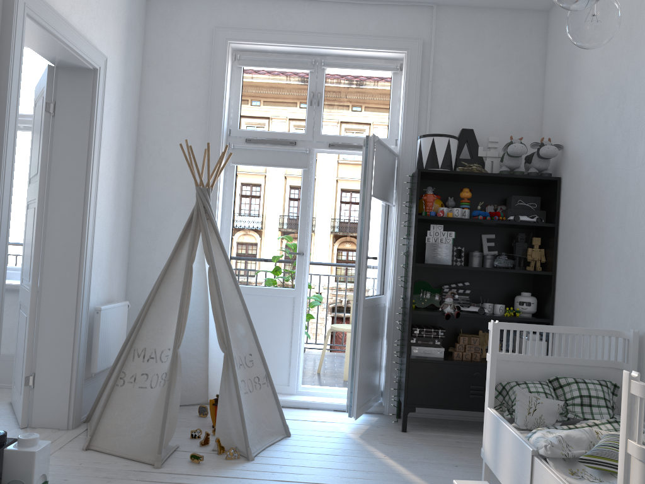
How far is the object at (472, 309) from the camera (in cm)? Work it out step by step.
Endpoints: (455, 305), (485, 310)
Real span ≈ 19.8 cm
Span in the image = √((485 - 455)² + (310 - 305)²) = 30 px
Focal length ≈ 560 px
Depth = focal length × real span / span in the image = 560 × 19.8 / 30 = 369.6 cm
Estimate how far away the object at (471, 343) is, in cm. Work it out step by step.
Endpoints: (448, 348), (488, 348)
Real span ≈ 26.5 cm
Span in the image = 488 - 448 = 40 px
Depth = focal length × real span / span in the image = 560 × 26.5 / 40 = 371.0 cm
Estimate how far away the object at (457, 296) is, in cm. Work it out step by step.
Endpoints: (441, 296), (470, 296)
Real span ≈ 19.2 cm
Span in the image = 470 - 441 = 29 px
Depth = focal length × real span / span in the image = 560 × 19.2 / 29 = 370.8 cm
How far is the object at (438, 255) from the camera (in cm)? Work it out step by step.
Endpoints: (425, 253), (452, 253)
Real span ≈ 17.7 cm
Span in the image = 452 - 425 = 27 px
Depth = focal length × real span / span in the image = 560 × 17.7 / 27 = 367.1 cm
